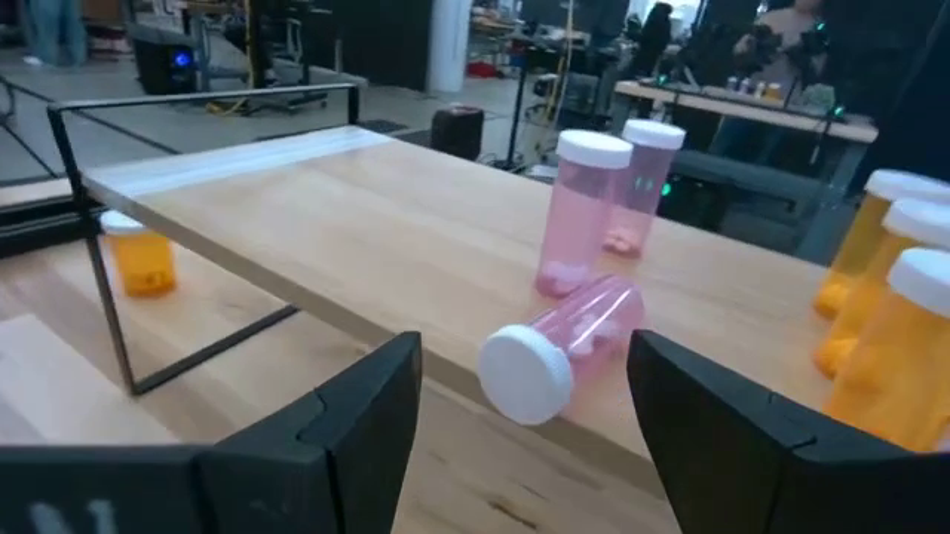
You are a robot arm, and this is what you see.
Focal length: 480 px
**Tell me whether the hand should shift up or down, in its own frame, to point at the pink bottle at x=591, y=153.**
Up.

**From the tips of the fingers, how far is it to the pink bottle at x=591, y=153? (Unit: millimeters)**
96 mm.

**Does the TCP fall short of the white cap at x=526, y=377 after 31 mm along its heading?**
No.

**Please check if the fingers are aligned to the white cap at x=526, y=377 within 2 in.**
Yes.

